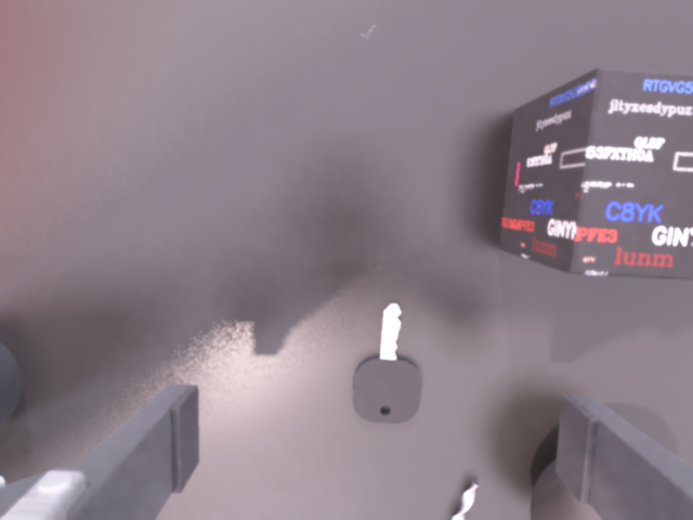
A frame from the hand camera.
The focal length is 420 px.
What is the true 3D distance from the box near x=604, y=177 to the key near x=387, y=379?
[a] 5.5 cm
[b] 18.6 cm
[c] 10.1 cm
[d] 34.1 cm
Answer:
c
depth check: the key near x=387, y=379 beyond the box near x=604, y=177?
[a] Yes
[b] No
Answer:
a
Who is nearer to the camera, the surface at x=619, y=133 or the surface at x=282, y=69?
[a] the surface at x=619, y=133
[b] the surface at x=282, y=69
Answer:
a
